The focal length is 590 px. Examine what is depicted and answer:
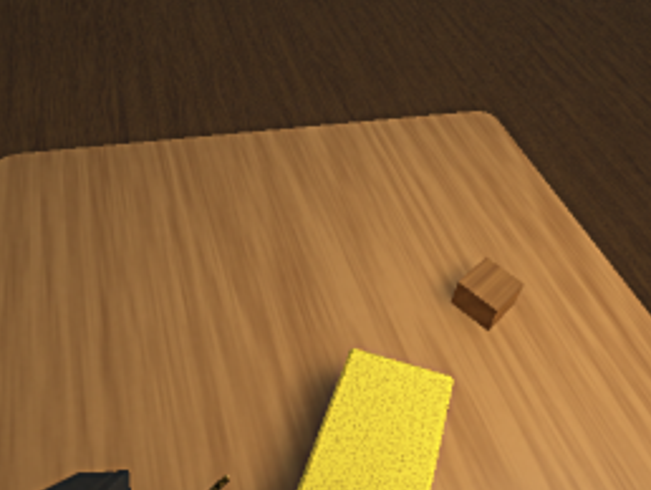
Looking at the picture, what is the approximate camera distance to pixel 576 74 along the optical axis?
73.77 inches

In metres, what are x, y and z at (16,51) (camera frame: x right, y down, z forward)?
(-0.747, -0.489, 1.663)

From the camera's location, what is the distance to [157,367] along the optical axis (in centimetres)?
36.0

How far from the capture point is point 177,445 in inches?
12.98

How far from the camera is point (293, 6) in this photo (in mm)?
1987

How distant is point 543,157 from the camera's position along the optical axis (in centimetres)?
154.1

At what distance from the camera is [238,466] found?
32.3 centimetres

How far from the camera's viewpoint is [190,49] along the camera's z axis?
5.735 ft

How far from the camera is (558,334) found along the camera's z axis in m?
0.39

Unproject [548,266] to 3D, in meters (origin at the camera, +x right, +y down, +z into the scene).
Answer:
(0.174, 0.017, 0.428)
